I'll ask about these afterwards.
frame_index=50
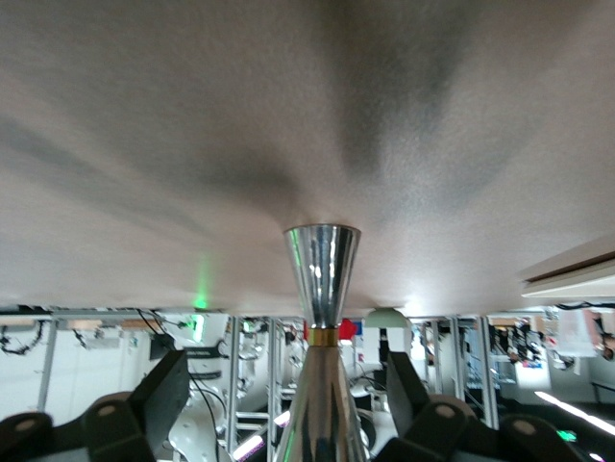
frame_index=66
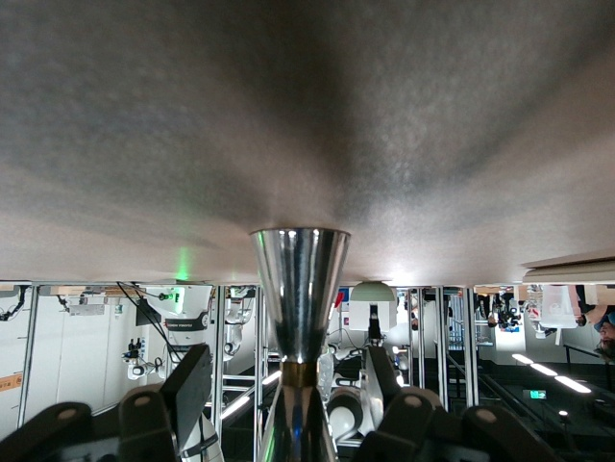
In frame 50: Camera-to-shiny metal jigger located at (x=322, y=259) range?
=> around 7.2 inches
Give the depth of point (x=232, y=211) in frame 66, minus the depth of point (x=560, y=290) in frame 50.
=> -9.3 inches
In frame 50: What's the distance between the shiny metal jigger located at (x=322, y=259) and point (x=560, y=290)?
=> around 11.0 inches
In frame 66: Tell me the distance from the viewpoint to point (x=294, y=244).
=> around 5.2 inches
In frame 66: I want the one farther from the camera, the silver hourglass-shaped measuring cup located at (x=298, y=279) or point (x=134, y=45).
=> the silver hourglass-shaped measuring cup located at (x=298, y=279)
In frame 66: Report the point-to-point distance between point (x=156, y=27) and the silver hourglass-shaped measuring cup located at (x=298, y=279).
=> around 4.2 inches
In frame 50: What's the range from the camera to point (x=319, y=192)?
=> around 5.3 inches
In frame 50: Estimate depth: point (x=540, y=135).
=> around 3.7 inches
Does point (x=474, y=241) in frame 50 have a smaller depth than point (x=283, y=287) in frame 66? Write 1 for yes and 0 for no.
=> 0
